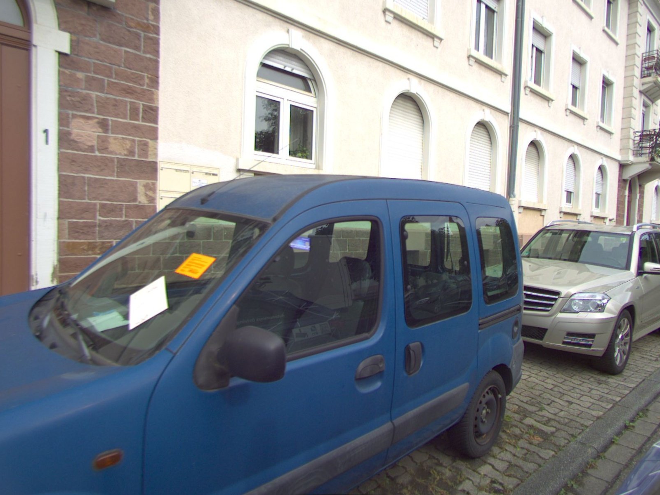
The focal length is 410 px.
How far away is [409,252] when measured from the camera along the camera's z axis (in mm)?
2088

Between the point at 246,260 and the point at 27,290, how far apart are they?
1.33 metres

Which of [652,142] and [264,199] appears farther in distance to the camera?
[652,142]

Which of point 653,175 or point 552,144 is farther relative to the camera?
point 653,175

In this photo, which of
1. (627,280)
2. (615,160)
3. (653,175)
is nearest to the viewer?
(627,280)

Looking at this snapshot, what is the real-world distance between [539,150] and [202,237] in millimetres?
11909

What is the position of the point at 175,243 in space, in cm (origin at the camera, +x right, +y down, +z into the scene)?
(-67, -1, 180)

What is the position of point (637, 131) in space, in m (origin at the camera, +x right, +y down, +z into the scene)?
(11.74, -4.26, 15.44)

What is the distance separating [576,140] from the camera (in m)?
12.5

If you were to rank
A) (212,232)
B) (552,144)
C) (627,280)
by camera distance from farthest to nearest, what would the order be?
(552,144) → (627,280) → (212,232)

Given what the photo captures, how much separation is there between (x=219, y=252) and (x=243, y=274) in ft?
4.79

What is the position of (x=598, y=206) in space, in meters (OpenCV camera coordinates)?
(9.68, -1.44, 14.61)

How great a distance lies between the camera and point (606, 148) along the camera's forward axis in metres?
14.1

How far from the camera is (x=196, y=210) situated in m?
2.06

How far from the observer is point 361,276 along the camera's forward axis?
3.27 m

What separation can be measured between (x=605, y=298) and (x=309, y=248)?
137 inches

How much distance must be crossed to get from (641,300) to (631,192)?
15.4 meters

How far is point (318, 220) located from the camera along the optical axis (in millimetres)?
1561

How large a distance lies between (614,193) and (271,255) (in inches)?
657

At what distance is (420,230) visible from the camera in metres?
2.23

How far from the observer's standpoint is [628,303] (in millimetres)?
4370

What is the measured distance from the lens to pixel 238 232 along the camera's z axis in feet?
5.54

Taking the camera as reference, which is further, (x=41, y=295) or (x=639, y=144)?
(x=639, y=144)
